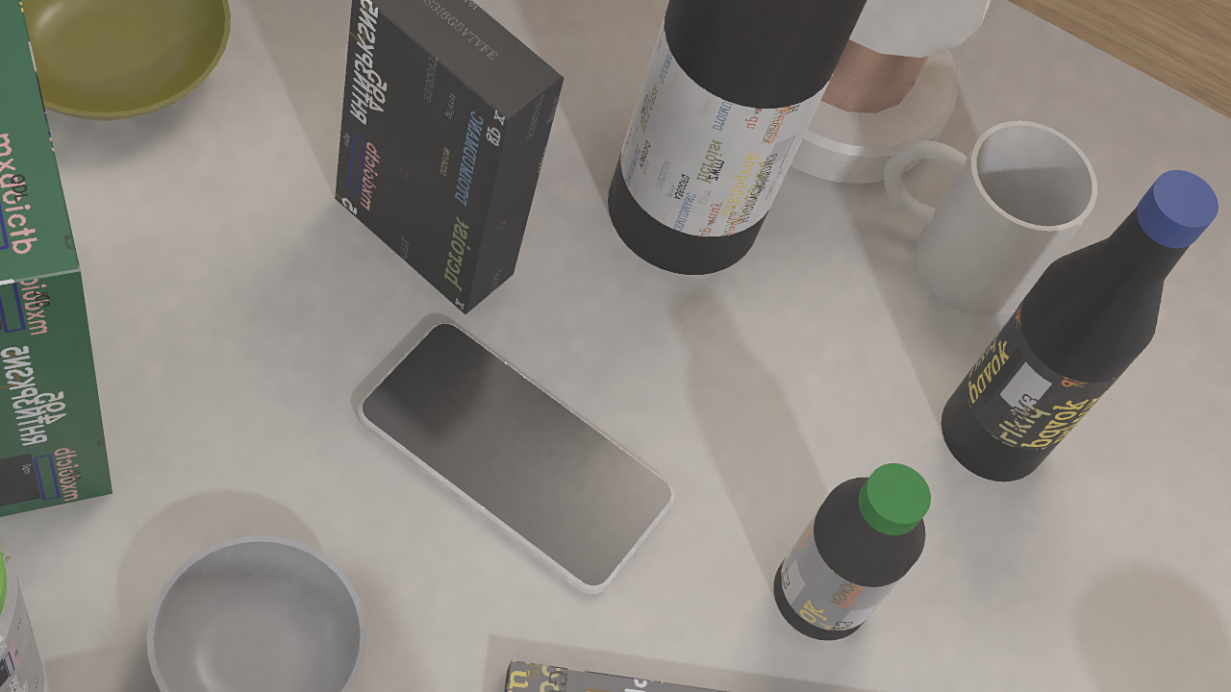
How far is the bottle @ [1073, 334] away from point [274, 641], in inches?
15.9 inches
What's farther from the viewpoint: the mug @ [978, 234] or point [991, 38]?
point [991, 38]
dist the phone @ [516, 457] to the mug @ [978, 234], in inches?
10.8 inches
